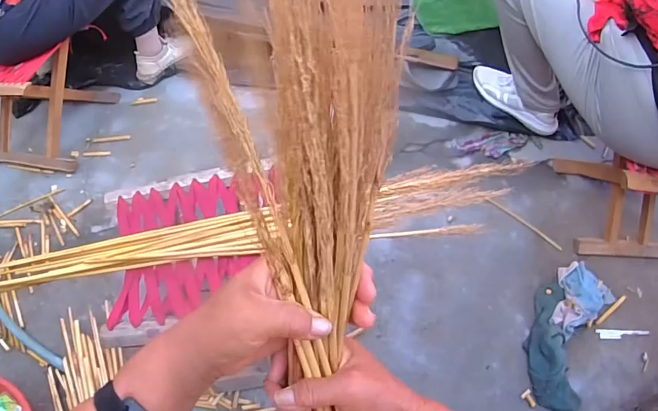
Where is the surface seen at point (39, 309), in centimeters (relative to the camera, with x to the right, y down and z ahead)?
(-60.4, 21.9, 85.4)

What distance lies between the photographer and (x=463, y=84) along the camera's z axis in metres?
1.244

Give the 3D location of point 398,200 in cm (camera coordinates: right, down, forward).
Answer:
(9.7, -0.8, 65.1)

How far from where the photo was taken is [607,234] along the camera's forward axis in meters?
0.959

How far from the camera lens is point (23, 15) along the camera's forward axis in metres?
0.832

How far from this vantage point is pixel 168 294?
58.5 cm

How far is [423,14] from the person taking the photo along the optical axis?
1.284 m

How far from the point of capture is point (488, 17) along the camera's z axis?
1199 millimetres

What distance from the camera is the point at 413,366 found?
32.84 inches

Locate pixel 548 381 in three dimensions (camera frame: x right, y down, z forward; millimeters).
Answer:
(442, 311, 801)

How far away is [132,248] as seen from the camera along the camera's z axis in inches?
24.85

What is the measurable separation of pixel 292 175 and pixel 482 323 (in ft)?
2.394

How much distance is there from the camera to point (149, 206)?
660mm
